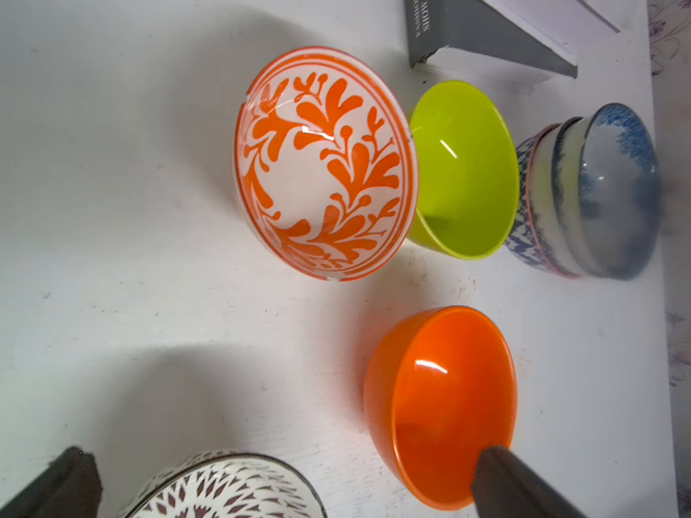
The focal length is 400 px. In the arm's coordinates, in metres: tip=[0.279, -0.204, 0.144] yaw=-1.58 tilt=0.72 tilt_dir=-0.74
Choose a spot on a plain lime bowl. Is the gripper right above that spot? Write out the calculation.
Plain lime bowl: at (462, 136)
Where the gripper would land: (163, 354)
Error right in the picture ≈ 0.210 m
Error up in the picture ≈ 0.133 m
Picture right, in the arm's axes = (cos(yaw), sin(yaw)) = (cos(-1.58), sin(-1.58)) = (-0.009, -1.000)
Picture up, in the arm's axes = (-sin(yaw), cos(yaw)) = (1.000, -0.009)
Move = error right × picture right + error up × picture up = 0.210 × (-0.009, -1.000) + 0.133 × (1.000, -0.009) = (0.131, -0.211) m
Goal = tip + move = (0.279, -0.204) + (0.131, -0.211) = (0.410, -0.415) m
Distance to move = √(0.131² + (-0.211)²) = 0.248 m
Lined up (within 0.02 m)? 0.248 ≥ 0.02, so no
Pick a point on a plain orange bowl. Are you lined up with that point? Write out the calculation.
Plain orange bowl: at (438, 393)
Where the gripper would land: (163, 354)
Error right in the picture ≈ 0.188 m
Error up in the picture ≈ -0.043 m
Picture right, in the arm's axes = (cos(yaw), sin(yaw)) = (cos(-1.58), sin(-1.58)) = (-0.009, -1.000)
Picture up, in the arm's axes = (-sin(yaw), cos(yaw)) = (1.000, -0.009)
Move = error right × picture right + error up × picture up = 0.188 × (-0.009, -1.000) + (-0.043) × (1.000, -0.009) = (-0.045, -0.188) m
Goal = tip + move = (0.279, -0.204) + (-0.045, -0.188) = (0.234, -0.392) m
Distance to move = √((-0.045)² + (-0.188)²) = 0.193 m
Lined up (within 0.02 m)? 0.193 ≥ 0.02, so no
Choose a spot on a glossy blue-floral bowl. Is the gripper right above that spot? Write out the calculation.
Glossy blue-floral bowl: at (607, 170)
Where the gripper would land: (163, 354)
Error right in the picture ≈ 0.335 m
Error up in the picture ≈ 0.114 m
Picture right, in the arm's axes = (cos(yaw), sin(yaw)) = (cos(-1.58), sin(-1.58)) = (-0.009, -1.000)
Picture up, in the arm's axes = (-sin(yaw), cos(yaw)) = (1.000, -0.009)
Move = error right × picture right + error up × picture up = 0.335 × (-0.009, -1.000) + 0.114 × (1.000, -0.009) = (0.111, -0.336) m
Goal = tip + move = (0.279, -0.204) + (0.111, -0.336) = (0.390, -0.540) m
Distance to move = √(0.111² + (-0.336)²) = 0.354 m
Lined up (within 0.02 m)? 0.354 ≥ 0.02, so no
